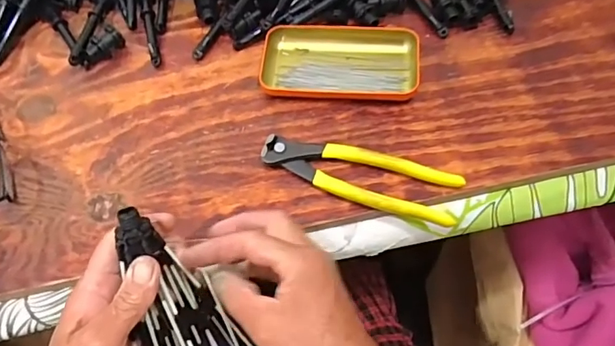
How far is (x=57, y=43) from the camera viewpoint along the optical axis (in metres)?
0.525

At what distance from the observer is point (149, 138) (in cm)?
45.5

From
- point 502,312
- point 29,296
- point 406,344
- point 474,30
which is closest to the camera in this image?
point 29,296

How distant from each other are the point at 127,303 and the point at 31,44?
35.2 centimetres

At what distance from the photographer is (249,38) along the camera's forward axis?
1.626ft

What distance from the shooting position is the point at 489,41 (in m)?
0.487

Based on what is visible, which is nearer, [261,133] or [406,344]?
[261,133]

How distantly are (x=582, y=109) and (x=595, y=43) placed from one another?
3.30 inches

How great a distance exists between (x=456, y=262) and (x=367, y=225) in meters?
0.551

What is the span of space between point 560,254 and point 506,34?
367mm

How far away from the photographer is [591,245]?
26.71 inches

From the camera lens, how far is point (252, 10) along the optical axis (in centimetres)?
50.0

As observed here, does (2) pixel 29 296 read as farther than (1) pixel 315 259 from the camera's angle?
Yes

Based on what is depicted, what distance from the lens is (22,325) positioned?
15.99 inches

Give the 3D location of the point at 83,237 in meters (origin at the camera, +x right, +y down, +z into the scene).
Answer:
(-0.184, 0.053, 0.408)

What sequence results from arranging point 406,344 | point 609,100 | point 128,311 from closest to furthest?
point 128,311 → point 609,100 → point 406,344

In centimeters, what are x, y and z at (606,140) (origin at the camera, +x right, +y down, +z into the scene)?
(25.7, -2.8, 42.6)

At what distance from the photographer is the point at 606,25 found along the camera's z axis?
0.491 meters

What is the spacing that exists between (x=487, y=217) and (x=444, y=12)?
0.685 feet

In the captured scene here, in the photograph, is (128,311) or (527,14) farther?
(527,14)

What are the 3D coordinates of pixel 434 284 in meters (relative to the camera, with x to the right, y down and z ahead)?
(0.244, 0.214, 0.950)

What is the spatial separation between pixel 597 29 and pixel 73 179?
518 millimetres

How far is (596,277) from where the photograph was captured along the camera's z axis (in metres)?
0.681
